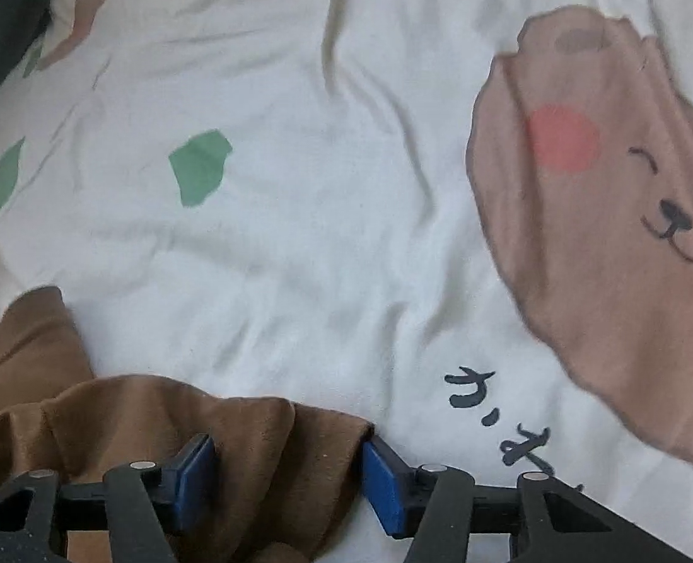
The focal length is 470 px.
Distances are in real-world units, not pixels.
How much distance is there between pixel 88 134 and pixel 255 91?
5.47 inches

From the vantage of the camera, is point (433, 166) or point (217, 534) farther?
point (433, 166)

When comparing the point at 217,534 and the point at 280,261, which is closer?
the point at 217,534

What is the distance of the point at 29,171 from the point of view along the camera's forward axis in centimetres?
29.8

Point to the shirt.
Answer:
[149, 444]

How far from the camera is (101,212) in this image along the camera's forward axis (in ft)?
0.826

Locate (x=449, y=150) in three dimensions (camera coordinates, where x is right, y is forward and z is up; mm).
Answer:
(46, 198, 57)

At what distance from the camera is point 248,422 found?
131mm

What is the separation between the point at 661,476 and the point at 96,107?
0.400 metres

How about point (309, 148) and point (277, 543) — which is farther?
point (309, 148)

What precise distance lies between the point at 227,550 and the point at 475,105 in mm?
204

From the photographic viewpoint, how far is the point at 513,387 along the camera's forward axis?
0.151 meters

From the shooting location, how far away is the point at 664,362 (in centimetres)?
13.7

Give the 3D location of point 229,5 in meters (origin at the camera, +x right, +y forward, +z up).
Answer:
(-0.079, 0.296, 0.205)

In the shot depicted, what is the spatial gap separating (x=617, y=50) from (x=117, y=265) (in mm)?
290

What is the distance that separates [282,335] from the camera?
0.612 ft

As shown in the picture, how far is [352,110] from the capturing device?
0.731 ft

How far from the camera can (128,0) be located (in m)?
0.338
